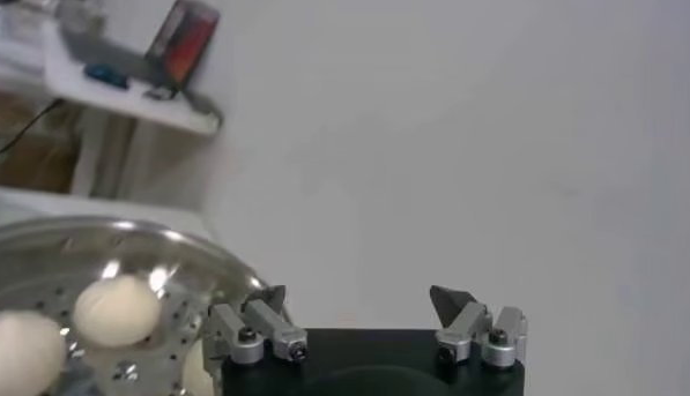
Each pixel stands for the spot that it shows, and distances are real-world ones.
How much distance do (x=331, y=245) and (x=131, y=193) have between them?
106.4 centimetres

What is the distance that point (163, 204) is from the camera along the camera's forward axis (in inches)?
45.18

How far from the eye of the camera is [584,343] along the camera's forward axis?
1.168ft

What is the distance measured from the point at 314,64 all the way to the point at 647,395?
65.0cm

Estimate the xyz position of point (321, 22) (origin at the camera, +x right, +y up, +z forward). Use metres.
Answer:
(-0.043, 0.325, 0.705)

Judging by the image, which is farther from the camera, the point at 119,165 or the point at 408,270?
the point at 119,165

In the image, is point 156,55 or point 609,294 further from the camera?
point 156,55

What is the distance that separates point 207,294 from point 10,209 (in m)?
0.419

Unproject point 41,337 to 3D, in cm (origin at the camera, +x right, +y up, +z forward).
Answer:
(-24.3, -11.2, 29.6)

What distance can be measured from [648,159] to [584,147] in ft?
0.176

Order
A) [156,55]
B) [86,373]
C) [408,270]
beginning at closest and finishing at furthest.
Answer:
1. [86,373]
2. [408,270]
3. [156,55]

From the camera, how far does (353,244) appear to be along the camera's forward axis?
58.3cm

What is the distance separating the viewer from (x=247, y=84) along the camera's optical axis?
876mm

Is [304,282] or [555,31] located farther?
[304,282]

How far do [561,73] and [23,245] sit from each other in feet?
1.845

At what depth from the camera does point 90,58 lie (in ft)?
3.079

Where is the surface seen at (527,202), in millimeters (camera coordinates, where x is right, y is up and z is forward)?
(198, -5, 410)

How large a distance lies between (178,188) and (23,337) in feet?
2.753

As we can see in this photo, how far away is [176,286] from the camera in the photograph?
45.9 cm

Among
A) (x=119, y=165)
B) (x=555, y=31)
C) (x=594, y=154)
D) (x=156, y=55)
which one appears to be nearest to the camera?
(x=594, y=154)

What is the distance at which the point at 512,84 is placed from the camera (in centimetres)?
43.8

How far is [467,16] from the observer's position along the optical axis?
490mm

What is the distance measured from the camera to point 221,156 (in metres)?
0.926
